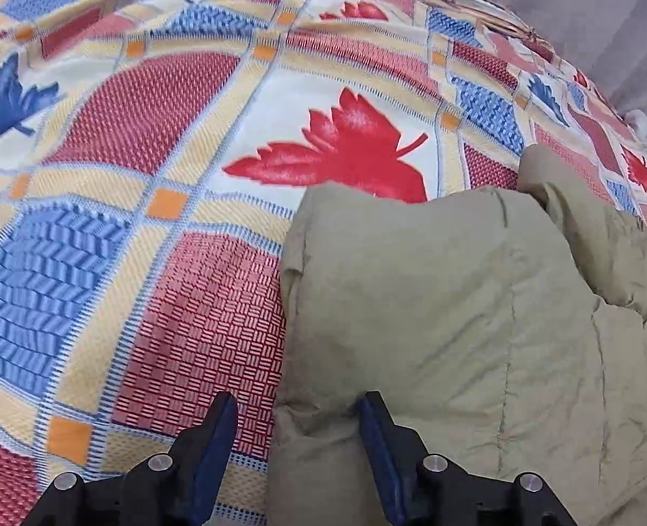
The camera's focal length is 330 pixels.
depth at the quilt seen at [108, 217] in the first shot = 0.143 m
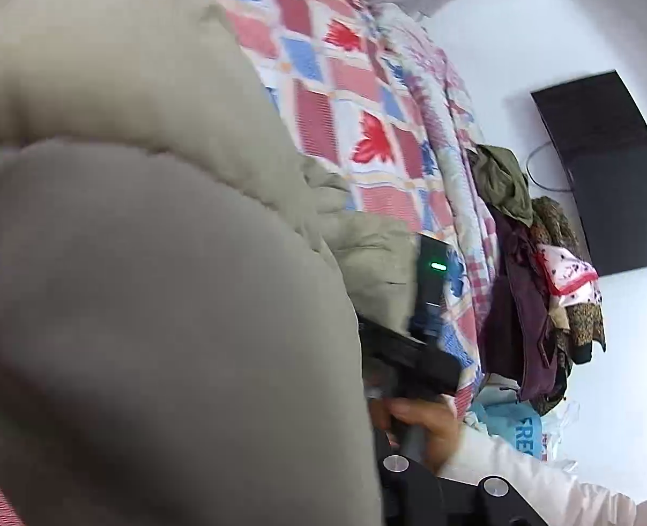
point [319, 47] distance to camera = 0.598 m
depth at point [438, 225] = 0.736 m
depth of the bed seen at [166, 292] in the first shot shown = 0.131 m
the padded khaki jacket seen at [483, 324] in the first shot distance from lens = 0.129 m
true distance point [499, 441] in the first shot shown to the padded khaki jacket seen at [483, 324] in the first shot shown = 0.051 m
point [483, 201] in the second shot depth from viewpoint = 0.822 m
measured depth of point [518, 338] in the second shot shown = 0.675 m
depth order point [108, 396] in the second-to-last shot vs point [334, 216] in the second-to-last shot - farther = point [334, 216] in the second-to-last shot
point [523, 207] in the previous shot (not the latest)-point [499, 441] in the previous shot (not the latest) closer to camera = point [499, 441] in the previous shot (not the latest)
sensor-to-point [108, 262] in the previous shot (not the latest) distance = 0.131 m
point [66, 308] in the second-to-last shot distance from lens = 0.114 m
